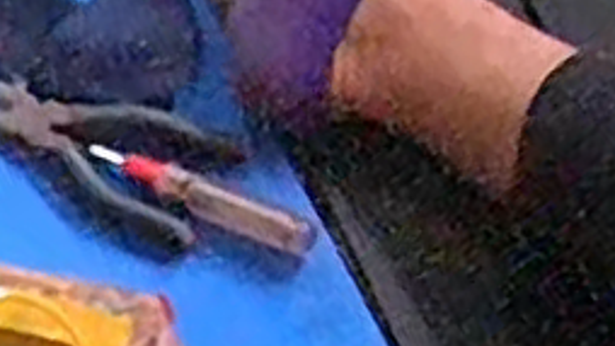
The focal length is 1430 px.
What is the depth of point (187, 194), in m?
0.73
